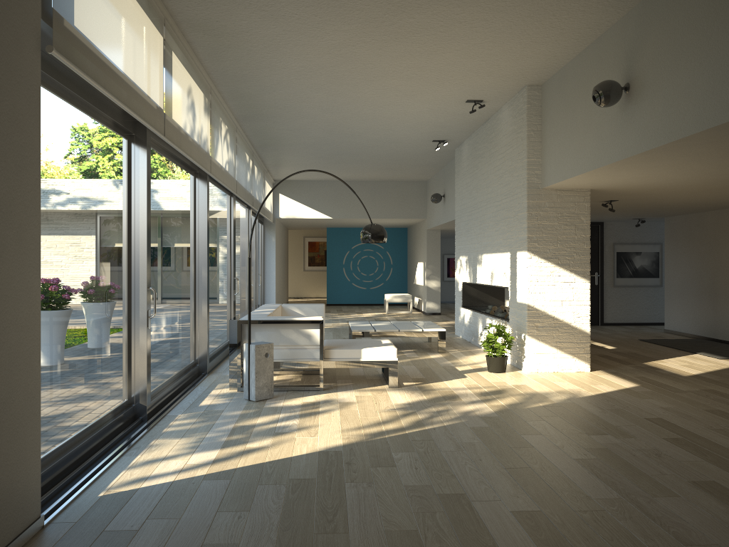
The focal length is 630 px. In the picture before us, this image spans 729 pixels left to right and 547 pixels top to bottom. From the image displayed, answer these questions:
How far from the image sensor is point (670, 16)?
419 cm

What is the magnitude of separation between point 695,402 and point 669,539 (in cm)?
300

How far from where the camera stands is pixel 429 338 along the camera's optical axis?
9.33 meters

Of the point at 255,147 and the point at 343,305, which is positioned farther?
the point at 343,305

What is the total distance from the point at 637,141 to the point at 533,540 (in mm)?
3153

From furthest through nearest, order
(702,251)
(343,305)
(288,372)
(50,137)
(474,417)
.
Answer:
(343,305)
(702,251)
(288,372)
(474,417)
(50,137)

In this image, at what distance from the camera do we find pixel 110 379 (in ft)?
14.0

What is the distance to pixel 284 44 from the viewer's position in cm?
547

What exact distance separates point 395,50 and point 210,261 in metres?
3.02

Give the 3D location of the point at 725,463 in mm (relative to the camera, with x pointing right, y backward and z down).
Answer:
(2073, -3630, 1138)

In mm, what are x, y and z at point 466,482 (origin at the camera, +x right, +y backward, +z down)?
(535, -3308, 1138)

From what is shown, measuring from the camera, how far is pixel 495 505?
2994 millimetres

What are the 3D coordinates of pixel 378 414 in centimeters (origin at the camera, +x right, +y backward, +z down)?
(11, -484, 114)

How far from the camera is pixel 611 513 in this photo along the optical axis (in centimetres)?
290

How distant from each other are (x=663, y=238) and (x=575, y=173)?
23.7ft

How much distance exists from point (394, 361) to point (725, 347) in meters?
5.48

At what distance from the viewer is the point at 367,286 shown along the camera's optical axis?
700 inches

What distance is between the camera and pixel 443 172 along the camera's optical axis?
40.6 ft

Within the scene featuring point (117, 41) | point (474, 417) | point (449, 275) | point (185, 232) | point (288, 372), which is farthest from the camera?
point (449, 275)

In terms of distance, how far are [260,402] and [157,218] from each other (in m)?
1.73

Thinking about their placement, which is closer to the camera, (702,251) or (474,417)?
(474,417)

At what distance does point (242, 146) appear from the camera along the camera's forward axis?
9059 millimetres

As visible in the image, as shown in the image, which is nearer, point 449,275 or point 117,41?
point 117,41
